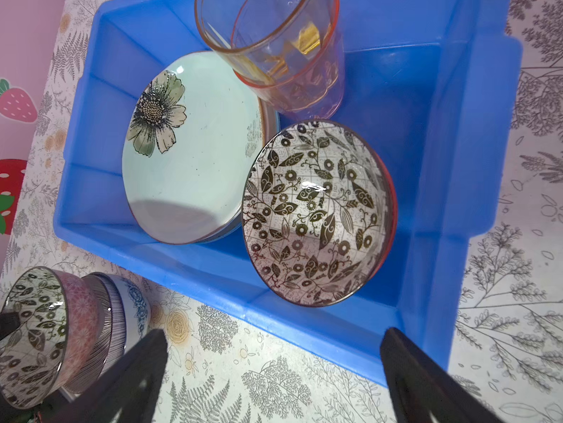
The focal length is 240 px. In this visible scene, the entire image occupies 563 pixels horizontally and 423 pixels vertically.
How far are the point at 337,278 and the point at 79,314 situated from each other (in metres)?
0.250

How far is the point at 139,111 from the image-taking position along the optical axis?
0.293m

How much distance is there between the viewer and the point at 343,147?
0.556 ft

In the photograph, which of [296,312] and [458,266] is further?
[296,312]

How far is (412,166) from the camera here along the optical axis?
209mm

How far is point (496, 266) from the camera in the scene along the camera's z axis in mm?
187

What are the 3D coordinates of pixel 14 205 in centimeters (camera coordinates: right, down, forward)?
(-62.9, -1.3, 54.3)

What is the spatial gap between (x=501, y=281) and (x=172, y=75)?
1.205 feet

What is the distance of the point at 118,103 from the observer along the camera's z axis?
28.5 centimetres

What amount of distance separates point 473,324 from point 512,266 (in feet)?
0.162

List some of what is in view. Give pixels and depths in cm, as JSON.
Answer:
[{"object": "bin", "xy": [392, 91], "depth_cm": 21.9}]

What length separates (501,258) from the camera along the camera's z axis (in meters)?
0.187

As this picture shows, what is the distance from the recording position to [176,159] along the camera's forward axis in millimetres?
280

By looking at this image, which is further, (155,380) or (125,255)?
(125,255)

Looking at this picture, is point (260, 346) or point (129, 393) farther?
point (260, 346)

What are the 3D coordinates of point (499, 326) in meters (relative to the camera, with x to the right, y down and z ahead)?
(0.160, 0.079, 0.184)

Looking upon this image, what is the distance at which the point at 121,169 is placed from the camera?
301 mm

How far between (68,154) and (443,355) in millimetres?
361
